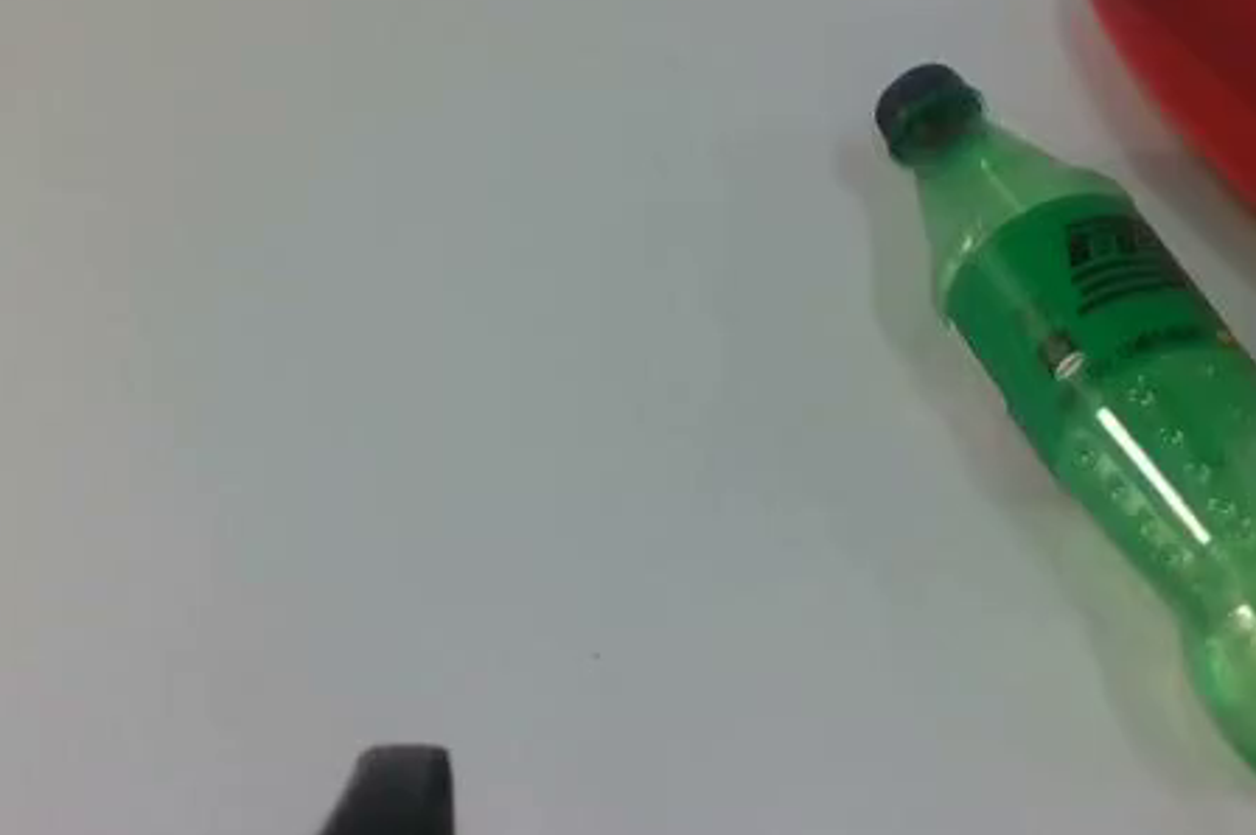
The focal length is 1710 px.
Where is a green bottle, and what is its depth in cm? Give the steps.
Position in the image: (1120, 371)
Edge pixels: (1055, 472), (1239, 348)
Size in the image = √((1239 − 1055)² + (472 − 348)²) = 222 px
Actual size ≈ 5.3 cm
Depth = focal length × actual size / size in the image = 1710 × 5.3 / 222 = 40.8 cm
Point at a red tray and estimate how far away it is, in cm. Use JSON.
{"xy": [1246, 9], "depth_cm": 59.0}
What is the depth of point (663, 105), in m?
0.594
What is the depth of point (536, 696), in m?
0.449
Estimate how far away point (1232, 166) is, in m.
0.519
